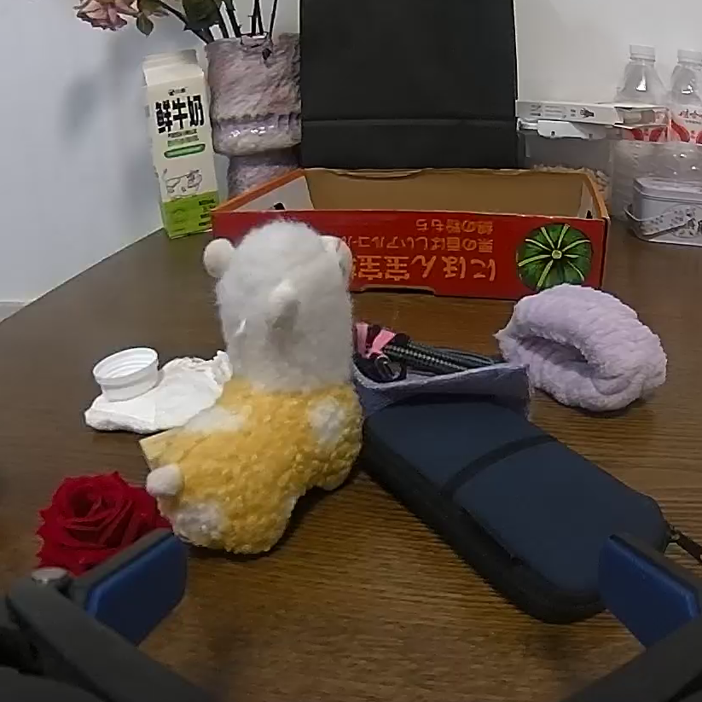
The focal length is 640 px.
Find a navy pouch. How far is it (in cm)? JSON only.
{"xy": [513, 497], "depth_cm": 23.3}
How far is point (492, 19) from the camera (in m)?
0.59
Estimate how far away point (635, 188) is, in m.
0.67
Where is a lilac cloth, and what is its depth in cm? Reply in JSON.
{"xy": [586, 348], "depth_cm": 32.1}
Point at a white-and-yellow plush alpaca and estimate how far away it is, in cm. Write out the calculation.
Location: (266, 438)
Endpoints: (216, 550), (320, 234)
Span in the image = √((320 - 216)² + (550 - 234)²) = 333 px
Real span ≈ 12.9 cm
Distance from the camera = focal length · real span / span in the image = 640 · 12.9 / 333 = 24.8 cm
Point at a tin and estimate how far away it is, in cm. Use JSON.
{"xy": [680, 211], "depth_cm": 63.4}
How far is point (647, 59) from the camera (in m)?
0.65
